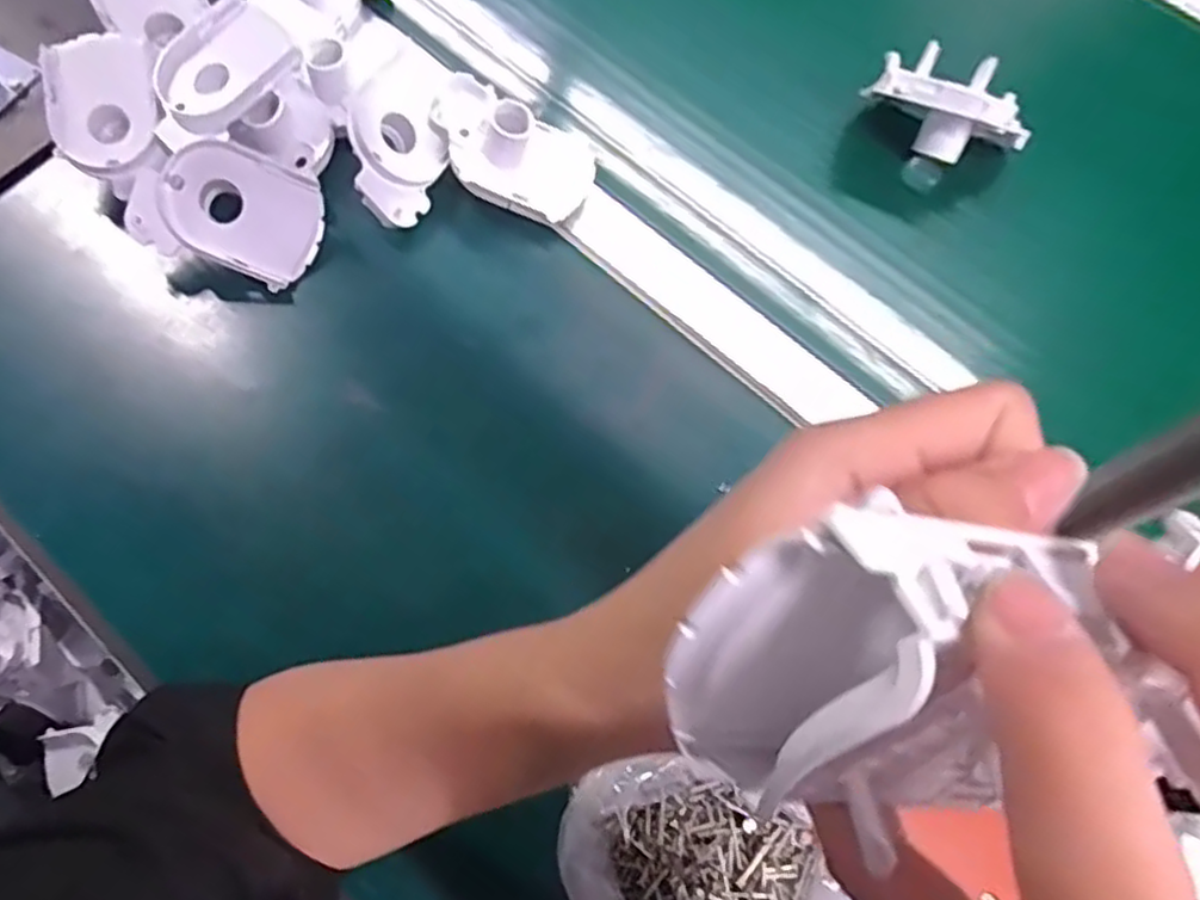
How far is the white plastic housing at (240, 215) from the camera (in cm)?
45.7
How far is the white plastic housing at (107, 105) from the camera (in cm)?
46.1
